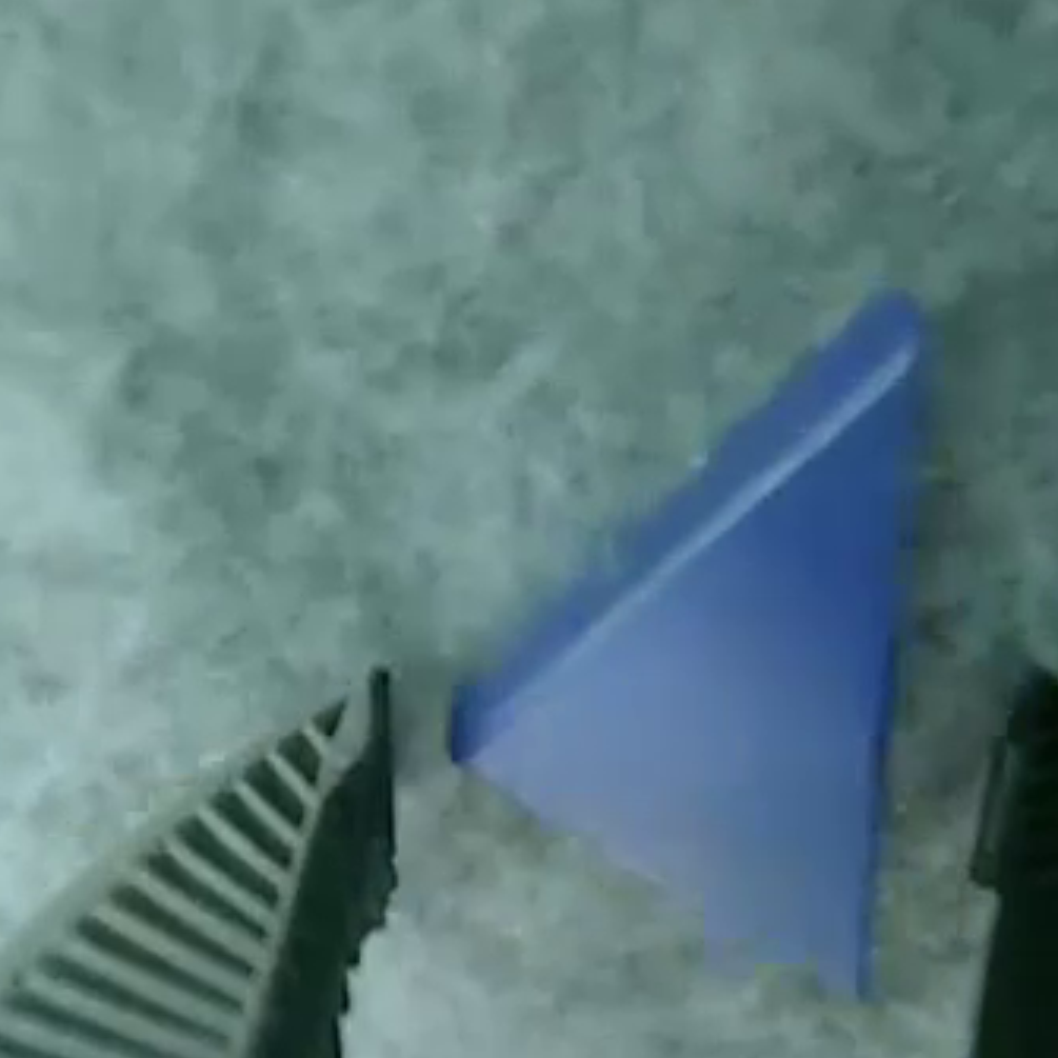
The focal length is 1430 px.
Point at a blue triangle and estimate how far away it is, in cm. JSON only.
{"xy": [727, 661], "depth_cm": 12.0}
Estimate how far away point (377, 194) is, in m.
0.115
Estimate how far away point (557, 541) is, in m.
0.132
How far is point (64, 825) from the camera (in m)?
0.147
